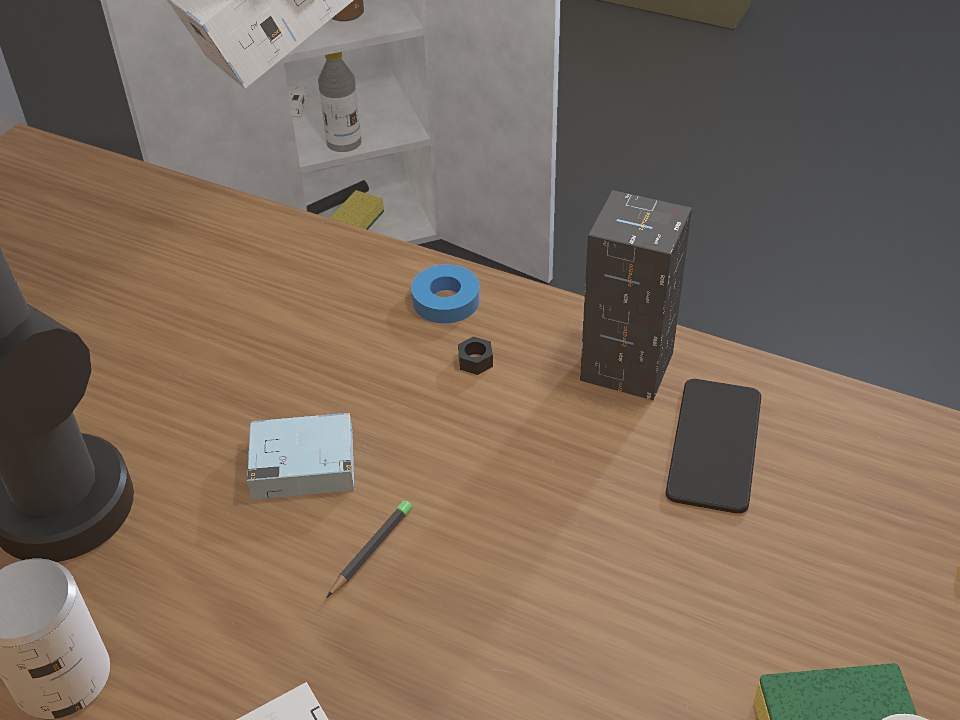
Measure the phone at (714, 446) to the nut at (472, 349), straight line. In cm, please. Just the number.
25.4
Planning a pinch grasp on the box at (300, 456): how wide is it? In cm, please. Just the number.
9.1
Please estimate how far the roll of tape at (445, 305) lies from the box at (300, 456). In cm, please. Just the number.
23.7
the phone, width
In cm, please. Just the number.
7.0
How much jaw opening does the roll of tape require? In cm, please. Just the number.
6.7
